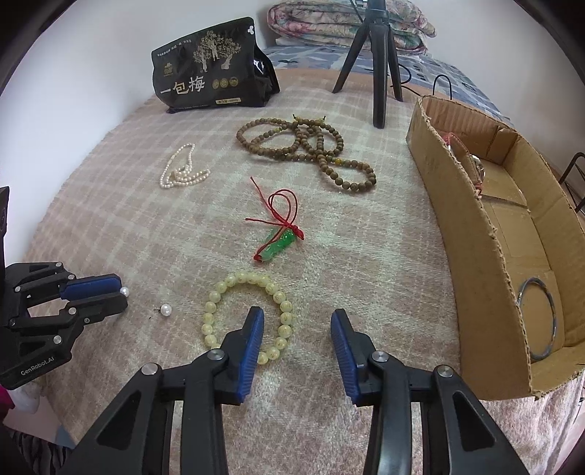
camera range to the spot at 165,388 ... 60mm
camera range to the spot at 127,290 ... 146mm
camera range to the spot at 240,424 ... 101mm
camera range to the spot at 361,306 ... 131mm
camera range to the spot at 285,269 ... 147mm
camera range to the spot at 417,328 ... 120mm
